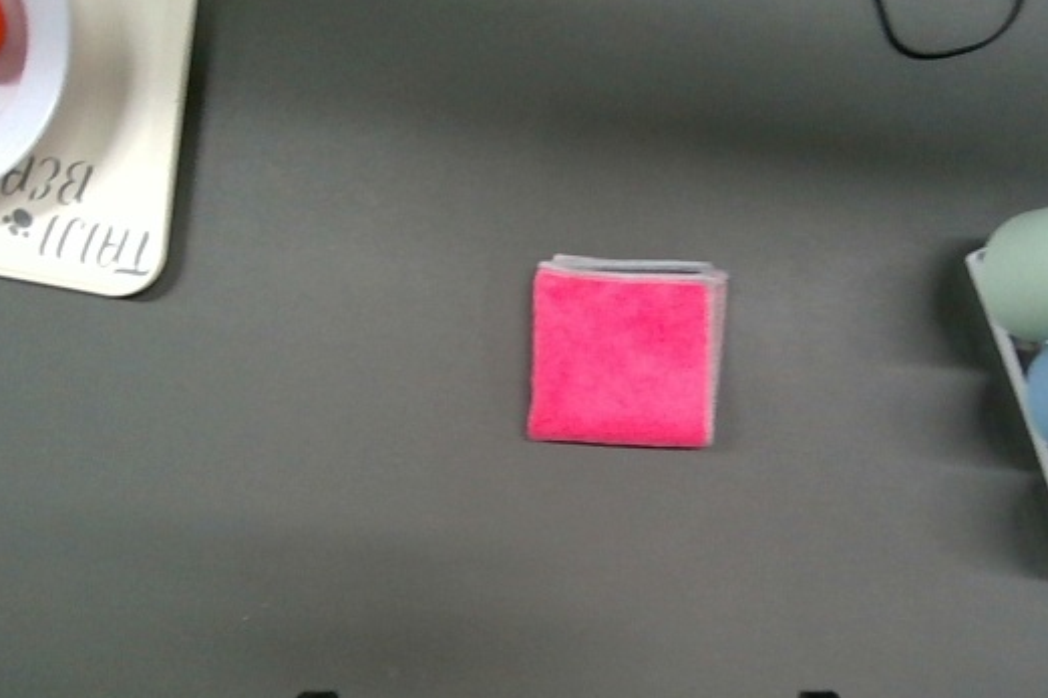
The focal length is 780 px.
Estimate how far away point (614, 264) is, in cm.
51.1
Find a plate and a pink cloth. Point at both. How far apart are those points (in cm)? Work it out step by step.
Plate: pixel (7, 99), depth ≈ 52.1 cm
Pink cloth: pixel (624, 330), depth ≈ 50.3 cm
Gap across the image ≈ 44.5 cm
Depth gap = 52.1 − 50.3 = 1.8 cm
Distance = √(gap across the image² + depth gap²) = √(44.5² + 1.8²) = 44.5 cm
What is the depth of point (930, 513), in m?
0.525
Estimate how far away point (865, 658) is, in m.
0.536
